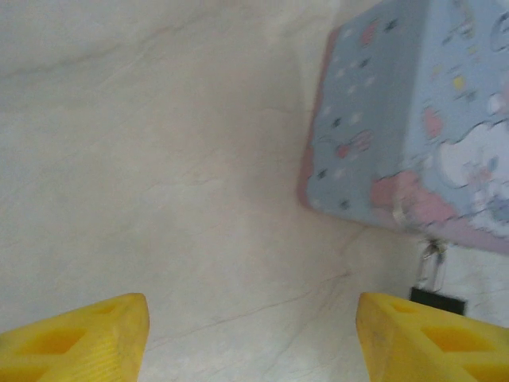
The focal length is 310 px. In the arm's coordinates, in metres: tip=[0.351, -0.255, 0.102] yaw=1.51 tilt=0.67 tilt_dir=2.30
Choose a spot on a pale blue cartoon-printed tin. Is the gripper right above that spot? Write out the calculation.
Pale blue cartoon-printed tin: at (407, 151)
Going straight down, the gripper lands at: (176, 259)
Error right in the picture ≈ 0.081 m
Error up in the picture ≈ 0.052 m
Picture right, in the arm's axes = (cos(yaw), sin(yaw)) = (cos(1.51), sin(1.51)) = (0.061, 0.998)
Picture up, in the arm's axes = (-sin(yaw), cos(yaw)) = (-0.998, 0.061)
Move = error right * picture right + error up * picture up = 0.081 * (0.061, 0.998) + 0.052 * (-0.998, 0.061) = (-0.047, 0.084) m
Target = tip + move = (0.351, -0.255) + (-0.047, 0.084) = (0.304, -0.171) m
Length of the move = sqrt((-0.047)^2 + 0.084^2) = 0.096 m
Lined up (within 0.02 m)? 0.096 >= 0.02, so no
